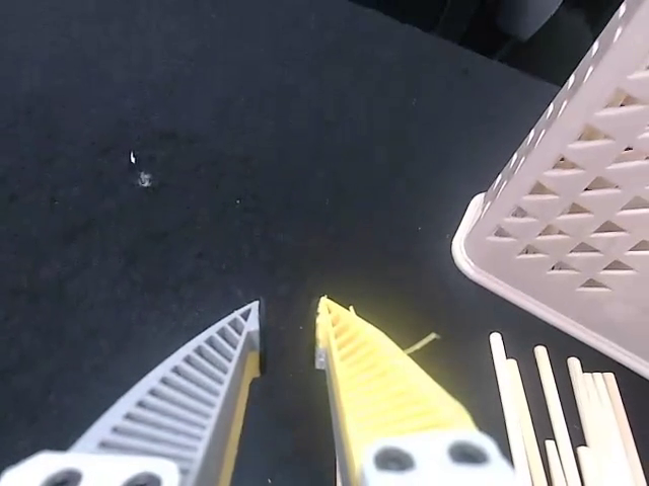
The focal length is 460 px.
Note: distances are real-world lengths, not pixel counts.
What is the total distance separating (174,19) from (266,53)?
6.6cm

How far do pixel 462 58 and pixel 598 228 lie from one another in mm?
227

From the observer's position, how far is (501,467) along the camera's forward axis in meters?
0.071

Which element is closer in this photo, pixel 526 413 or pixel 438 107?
pixel 526 413

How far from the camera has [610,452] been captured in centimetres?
19.6

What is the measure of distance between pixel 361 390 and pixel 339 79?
0.260 meters

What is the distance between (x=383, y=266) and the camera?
0.230m

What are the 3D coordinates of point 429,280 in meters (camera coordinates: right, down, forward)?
(0.058, 0.022, 0.231)

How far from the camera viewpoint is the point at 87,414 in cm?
16.5

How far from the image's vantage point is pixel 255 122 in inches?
10.71

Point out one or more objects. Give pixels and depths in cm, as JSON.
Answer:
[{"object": "basket", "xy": [568, 224], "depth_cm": 19.4}]

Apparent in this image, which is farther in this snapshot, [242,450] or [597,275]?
[597,275]

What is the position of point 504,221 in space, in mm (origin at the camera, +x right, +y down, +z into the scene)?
(87, -7, 210)

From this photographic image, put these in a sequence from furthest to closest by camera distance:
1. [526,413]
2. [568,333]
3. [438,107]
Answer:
[438,107] > [568,333] > [526,413]

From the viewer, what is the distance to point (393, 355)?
10.5cm

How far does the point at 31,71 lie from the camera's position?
257 millimetres

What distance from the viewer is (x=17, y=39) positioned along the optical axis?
271 mm

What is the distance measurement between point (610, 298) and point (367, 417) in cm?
17.1
